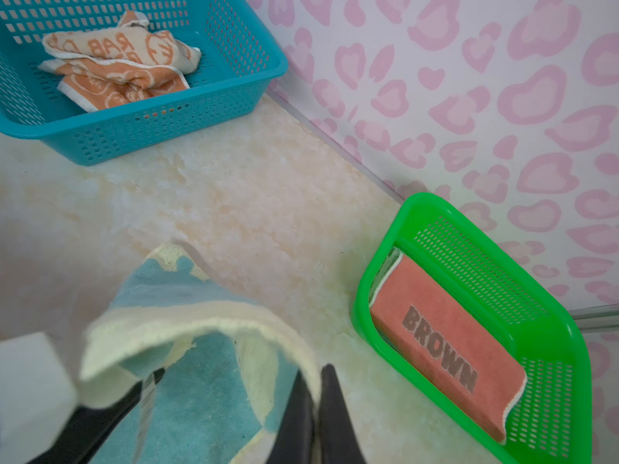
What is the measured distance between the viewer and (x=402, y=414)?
371 millimetres

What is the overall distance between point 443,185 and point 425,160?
2.32 inches

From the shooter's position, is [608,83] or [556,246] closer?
[608,83]

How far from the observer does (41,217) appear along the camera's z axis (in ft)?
1.041

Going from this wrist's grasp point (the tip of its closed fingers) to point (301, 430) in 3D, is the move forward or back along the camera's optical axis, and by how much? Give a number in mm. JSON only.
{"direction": "back", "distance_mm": 29}

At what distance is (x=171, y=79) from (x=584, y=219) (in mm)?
690

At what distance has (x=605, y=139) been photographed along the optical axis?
0.333 meters

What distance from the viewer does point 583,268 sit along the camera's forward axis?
458 millimetres

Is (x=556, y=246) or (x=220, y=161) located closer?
(x=220, y=161)

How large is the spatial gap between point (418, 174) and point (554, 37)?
0.802 feet

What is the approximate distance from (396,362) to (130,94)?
0.504m

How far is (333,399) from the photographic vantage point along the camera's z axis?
75 mm

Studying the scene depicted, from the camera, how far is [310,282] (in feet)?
1.311

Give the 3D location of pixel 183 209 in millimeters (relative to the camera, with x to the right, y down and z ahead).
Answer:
(-181, -30, 378)

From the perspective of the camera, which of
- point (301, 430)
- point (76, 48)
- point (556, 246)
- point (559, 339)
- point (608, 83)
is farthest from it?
point (556, 246)

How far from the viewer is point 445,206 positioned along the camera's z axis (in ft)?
1.382

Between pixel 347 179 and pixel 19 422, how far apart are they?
0.478m

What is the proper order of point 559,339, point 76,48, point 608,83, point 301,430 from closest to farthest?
point 301,430 → point 608,83 → point 76,48 → point 559,339

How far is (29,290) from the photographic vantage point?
0.948 feet

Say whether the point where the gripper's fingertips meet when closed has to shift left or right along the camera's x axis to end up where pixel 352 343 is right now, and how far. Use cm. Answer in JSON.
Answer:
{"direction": "right", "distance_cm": 6.3}

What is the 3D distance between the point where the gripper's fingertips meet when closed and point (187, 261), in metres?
0.294

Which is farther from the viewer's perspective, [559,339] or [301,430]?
[559,339]

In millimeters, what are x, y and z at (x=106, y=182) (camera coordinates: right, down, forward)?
(-275, -63, 357)

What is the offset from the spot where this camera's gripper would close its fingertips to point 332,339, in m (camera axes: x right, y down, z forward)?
(0.034, 0.096, 0.284)

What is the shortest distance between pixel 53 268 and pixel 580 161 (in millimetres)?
694

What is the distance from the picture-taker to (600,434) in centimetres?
41.4

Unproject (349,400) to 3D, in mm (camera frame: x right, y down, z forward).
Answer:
(56, 216, 355)
